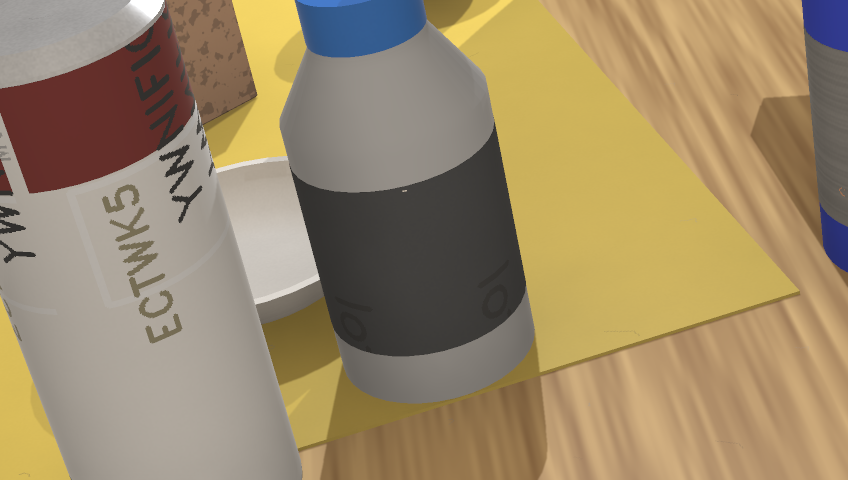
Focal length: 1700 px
[INFO] farther from camera (the spot at pixel (217,430) vs the spot at pixel (530,0)): the spot at pixel (530,0)
[INFO] farther from camera (the spot at pixel (394,313) vs the spot at pixel (40,302)): the spot at pixel (394,313)
[INFO] lens-to-bottle located at (405,202) distance: 406 mm
[INFO] the spot at pixel (408,214) distance to camera: 407 mm
[INFO] the spot at pixel (484,114) range from camera: 413 mm
[INFO] the spot at pixel (829,44) depth: 417 mm
